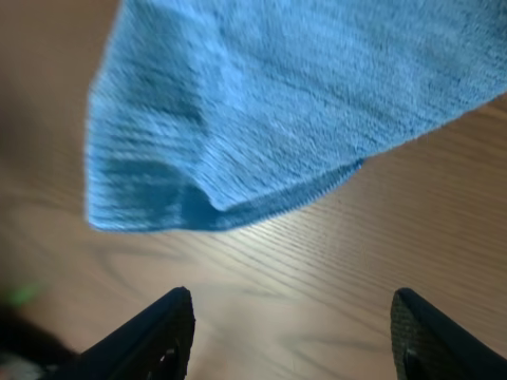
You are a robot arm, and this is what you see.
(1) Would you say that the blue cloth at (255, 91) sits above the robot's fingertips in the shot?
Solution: Yes.
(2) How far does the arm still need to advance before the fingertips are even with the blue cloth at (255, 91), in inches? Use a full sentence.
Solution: The gripper's remaining advance to be level with the blue cloth is 5.3in.
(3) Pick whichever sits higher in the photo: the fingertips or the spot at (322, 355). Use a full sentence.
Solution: In the photo, the fingertips appear higher than the spot at (322, 355).
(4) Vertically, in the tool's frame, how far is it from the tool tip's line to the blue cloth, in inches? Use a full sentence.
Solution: For the arm to point straight at the blue cloth, its up/down shift in the gripper's own frame is 1.6in up.
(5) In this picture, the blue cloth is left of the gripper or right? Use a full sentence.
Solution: For alignment with the blue cloth, the direction of travel is left.
